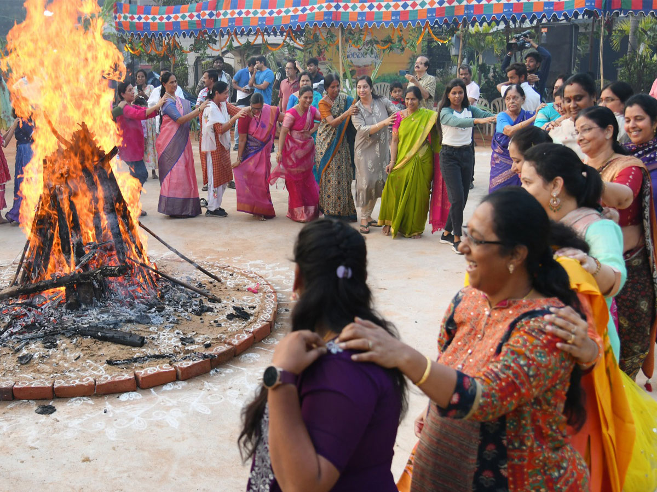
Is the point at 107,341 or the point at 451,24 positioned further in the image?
the point at 451,24

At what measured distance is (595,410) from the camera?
213 centimetres

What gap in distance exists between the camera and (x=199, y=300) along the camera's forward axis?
17.0 ft

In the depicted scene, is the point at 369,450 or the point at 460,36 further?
the point at 460,36

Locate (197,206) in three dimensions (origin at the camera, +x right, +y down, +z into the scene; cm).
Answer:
(-185, -55, 888)

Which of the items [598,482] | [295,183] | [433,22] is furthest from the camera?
[433,22]

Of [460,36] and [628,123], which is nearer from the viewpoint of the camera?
[628,123]

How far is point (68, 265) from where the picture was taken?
16.6 ft

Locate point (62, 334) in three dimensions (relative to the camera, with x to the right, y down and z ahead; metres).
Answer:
(-1.85, 0.62, 4.38)

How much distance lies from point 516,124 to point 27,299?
4.91 metres

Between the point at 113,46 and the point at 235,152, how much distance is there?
29.6 feet

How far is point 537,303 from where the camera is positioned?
1804 millimetres

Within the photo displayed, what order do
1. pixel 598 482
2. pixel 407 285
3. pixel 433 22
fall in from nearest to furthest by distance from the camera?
pixel 598 482 < pixel 407 285 < pixel 433 22

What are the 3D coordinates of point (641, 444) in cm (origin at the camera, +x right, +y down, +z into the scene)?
(125, 79, 250)

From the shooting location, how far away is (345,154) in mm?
8531

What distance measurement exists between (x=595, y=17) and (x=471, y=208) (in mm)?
7452

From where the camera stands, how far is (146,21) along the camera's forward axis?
53.4 ft

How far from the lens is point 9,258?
22.4ft

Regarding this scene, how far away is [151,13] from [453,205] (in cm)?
1217

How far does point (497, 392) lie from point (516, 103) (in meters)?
5.44

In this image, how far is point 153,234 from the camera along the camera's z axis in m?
5.45

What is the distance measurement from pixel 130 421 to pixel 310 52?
20771 millimetres

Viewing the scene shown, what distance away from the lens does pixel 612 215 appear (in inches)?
112
